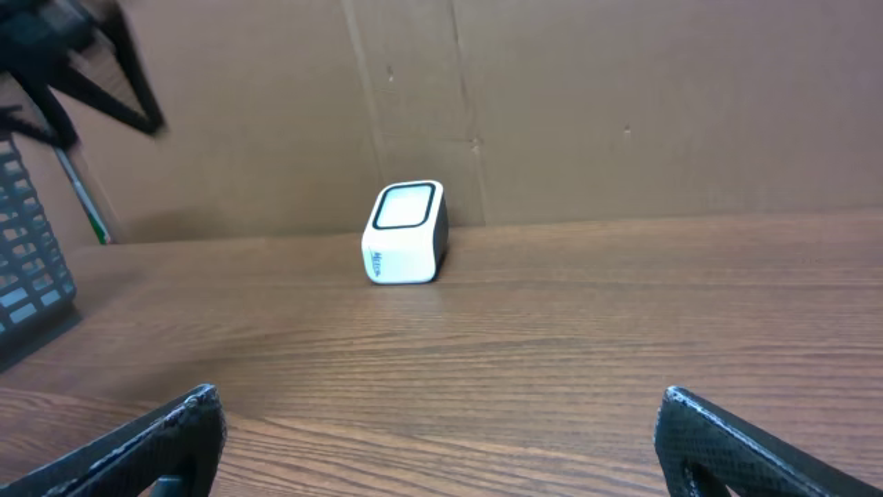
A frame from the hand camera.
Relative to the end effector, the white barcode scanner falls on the left.
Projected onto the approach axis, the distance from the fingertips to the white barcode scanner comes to 16.3 in.
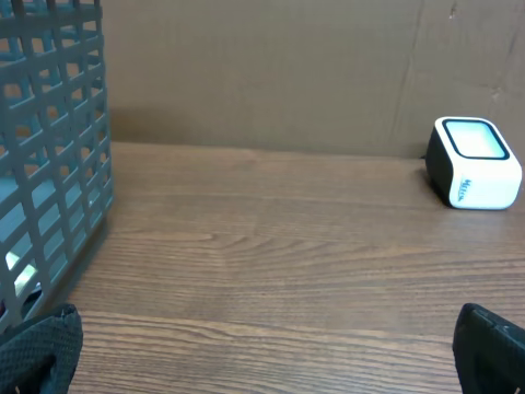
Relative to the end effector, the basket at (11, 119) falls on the left.
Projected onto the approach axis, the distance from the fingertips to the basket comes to 4.7 in.
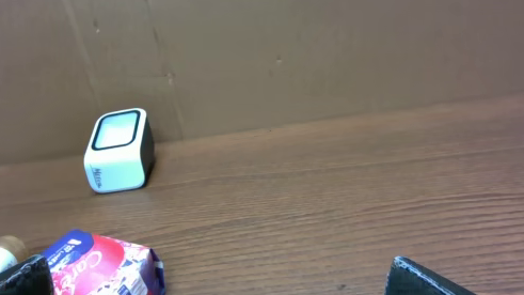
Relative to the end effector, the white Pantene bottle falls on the left.
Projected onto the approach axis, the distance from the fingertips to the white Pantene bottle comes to 8.5 in.
